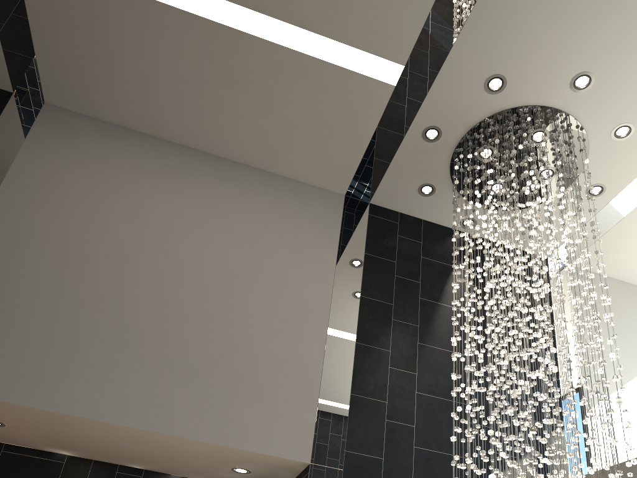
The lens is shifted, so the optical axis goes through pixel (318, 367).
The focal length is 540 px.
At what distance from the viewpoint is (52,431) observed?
4681 mm

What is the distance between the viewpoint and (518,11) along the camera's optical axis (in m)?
4.15

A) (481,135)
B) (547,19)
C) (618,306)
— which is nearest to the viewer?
(547,19)

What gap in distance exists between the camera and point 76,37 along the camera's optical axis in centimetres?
476

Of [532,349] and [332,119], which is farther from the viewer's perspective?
[332,119]

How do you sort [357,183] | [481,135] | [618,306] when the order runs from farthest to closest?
1. [618,306]
2. [357,183]
3. [481,135]

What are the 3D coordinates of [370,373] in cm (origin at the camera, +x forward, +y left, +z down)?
(517, -50, 6)

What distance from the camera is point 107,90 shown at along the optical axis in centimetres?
521

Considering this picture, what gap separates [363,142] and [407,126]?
0.46 metres

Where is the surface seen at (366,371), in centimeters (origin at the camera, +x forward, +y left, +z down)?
(516, -46, 4)

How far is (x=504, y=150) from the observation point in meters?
5.02

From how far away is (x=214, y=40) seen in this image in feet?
15.2

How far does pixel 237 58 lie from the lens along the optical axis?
4.76 metres

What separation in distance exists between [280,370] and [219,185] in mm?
2166

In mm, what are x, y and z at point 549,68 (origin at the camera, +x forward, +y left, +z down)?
(4515, -1945, -2517)

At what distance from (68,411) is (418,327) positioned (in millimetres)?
3384

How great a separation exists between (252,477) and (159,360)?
1476 millimetres

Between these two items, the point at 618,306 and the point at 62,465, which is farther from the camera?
the point at 618,306

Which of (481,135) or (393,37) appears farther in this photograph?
(481,135)

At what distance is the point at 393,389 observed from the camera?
516 centimetres

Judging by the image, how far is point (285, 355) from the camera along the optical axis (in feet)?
16.4

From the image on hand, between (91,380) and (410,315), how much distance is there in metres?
3.13

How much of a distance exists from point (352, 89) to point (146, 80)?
195cm
